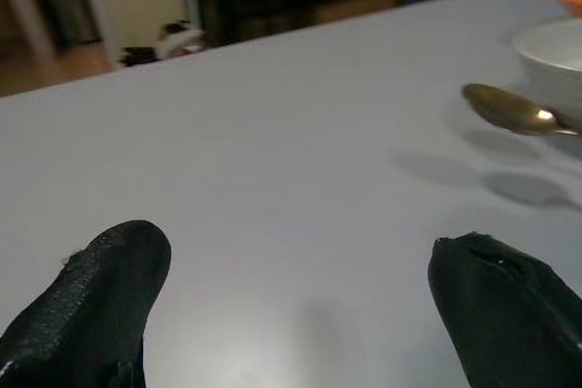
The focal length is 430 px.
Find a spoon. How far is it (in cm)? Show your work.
Position in the image: (506, 109)
Edges: (519, 133), (531, 102)
Apparent size = √((531 - 519)² + (133 - 102)²) = 33 px
True size ≈ 2.0 cm
Depth = focal length · true size / apparent size = 430 · 2.0 / 33 = 26.1 cm
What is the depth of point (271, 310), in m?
0.237
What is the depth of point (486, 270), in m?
0.079
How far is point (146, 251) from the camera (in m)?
0.089
